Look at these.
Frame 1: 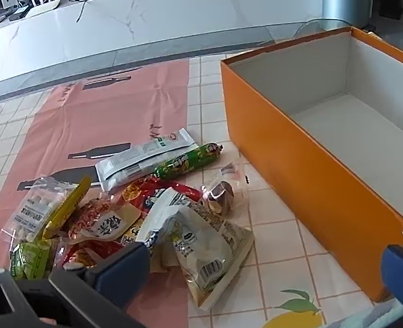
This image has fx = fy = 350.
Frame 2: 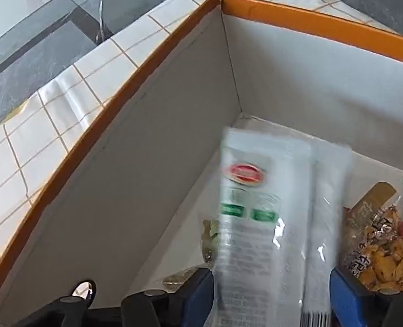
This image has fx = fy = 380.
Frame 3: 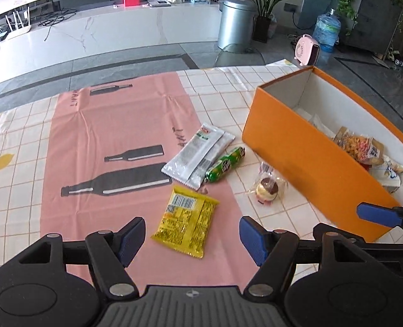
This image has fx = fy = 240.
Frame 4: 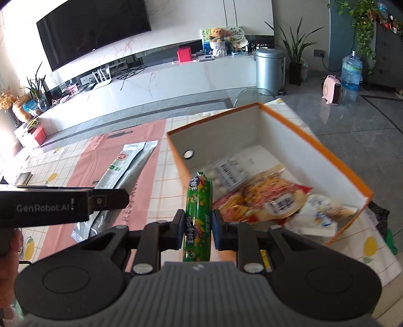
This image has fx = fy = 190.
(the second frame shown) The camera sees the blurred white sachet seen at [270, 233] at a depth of 0.156 m.
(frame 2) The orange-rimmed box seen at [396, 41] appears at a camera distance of 0.166 m.
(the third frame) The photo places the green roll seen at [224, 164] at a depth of 0.362 m.
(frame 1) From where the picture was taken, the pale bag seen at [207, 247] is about 0.312 m away.
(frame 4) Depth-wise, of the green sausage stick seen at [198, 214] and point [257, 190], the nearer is the green sausage stick seen at [198, 214].
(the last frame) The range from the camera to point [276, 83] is 1.433 m.
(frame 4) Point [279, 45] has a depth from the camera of 1.542 m.
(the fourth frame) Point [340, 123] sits 1.116 m from the camera.
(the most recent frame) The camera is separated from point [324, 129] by 1.096 m.
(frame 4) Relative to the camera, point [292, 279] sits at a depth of 0.048 m.
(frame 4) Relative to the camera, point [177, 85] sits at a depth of 1.624 m.
